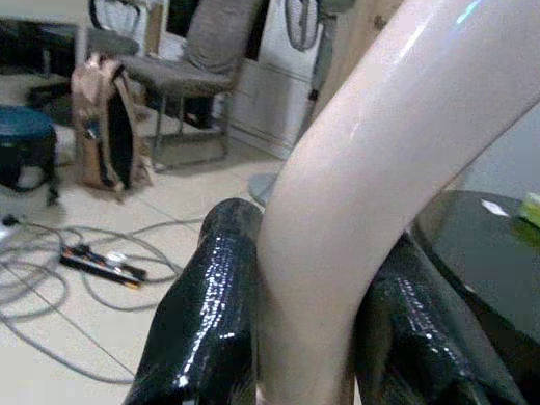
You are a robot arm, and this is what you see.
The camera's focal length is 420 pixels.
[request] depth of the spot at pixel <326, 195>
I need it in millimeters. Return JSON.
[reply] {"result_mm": 63}
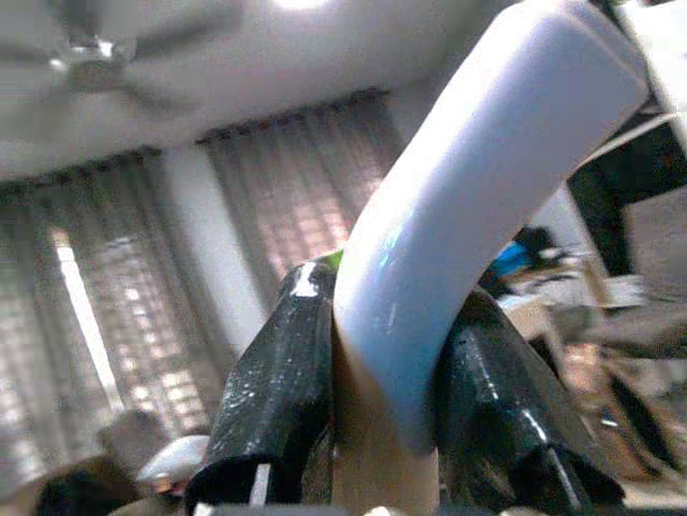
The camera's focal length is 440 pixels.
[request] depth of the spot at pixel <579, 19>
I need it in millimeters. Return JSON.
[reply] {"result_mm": 62}
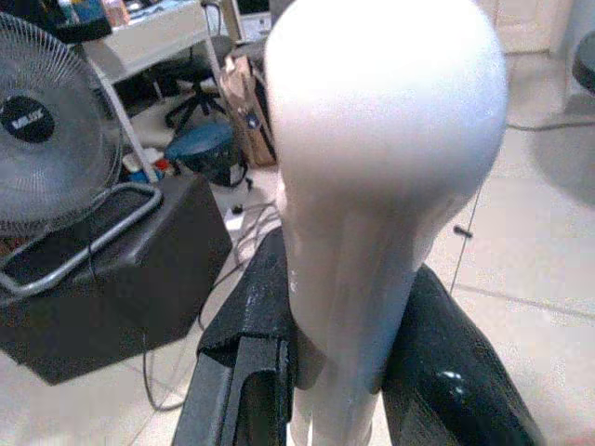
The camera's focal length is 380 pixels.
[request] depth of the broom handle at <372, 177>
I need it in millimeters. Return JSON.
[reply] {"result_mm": 52}
